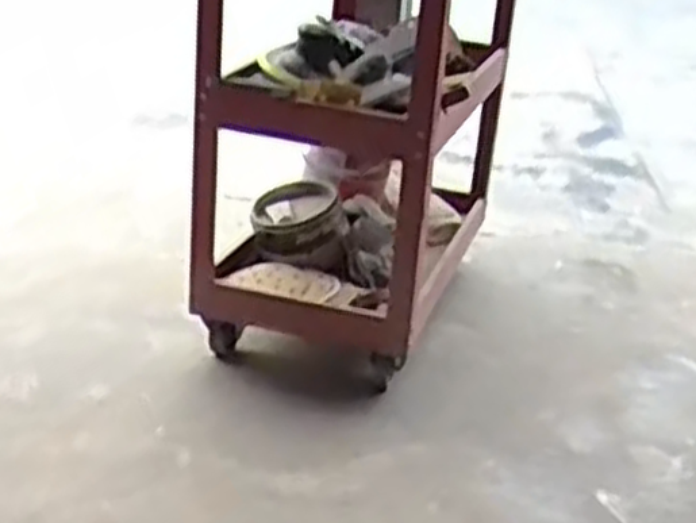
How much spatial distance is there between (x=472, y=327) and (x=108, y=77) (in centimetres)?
100.8

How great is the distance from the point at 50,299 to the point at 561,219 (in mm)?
1063

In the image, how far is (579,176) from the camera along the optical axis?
234.1cm

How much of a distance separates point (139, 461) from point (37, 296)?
495mm

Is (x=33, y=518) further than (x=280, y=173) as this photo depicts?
No

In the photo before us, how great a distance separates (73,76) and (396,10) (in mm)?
873

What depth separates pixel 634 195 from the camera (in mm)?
2247

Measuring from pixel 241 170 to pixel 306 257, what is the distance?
54.8 centimetres

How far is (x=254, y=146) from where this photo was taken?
83.35 inches

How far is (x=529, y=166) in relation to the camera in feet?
7.769

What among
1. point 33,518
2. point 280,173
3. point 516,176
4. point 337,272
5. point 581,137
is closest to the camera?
point 33,518

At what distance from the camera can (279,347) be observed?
1563 mm

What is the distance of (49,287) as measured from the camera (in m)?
1.757

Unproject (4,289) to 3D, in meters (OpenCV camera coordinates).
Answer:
(-0.537, 0.044, 1.730)

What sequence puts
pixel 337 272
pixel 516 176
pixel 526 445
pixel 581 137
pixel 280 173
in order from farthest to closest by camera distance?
1. pixel 581 137
2. pixel 516 176
3. pixel 280 173
4. pixel 337 272
5. pixel 526 445

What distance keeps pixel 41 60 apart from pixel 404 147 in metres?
1.183

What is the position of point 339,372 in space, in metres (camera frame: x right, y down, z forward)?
(-0.011, 0.160, 1.555)

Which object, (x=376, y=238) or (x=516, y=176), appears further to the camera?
(x=516, y=176)

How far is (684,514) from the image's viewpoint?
1335 mm

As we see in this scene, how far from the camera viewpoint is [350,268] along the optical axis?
1.630 m

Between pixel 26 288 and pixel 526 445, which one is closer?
pixel 526 445

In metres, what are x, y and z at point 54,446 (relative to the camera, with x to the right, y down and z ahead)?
(-0.365, 0.231, 1.376)

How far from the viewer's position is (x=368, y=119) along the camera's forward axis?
4.706 ft
